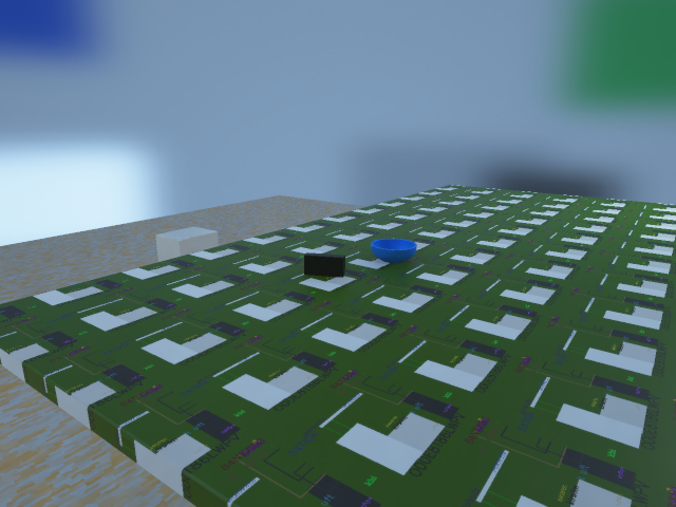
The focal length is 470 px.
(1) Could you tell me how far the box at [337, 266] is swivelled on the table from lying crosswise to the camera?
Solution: about 13°
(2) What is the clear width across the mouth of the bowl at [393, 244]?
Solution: about 83 millimetres
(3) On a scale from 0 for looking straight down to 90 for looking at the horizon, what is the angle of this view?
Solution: about 74°
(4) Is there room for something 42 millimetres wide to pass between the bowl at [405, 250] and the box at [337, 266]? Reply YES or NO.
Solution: YES
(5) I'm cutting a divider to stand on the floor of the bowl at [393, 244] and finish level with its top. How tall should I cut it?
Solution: about 29 millimetres
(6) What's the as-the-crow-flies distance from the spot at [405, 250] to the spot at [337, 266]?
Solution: about 147 millimetres
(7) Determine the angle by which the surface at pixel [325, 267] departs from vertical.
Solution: about 0°
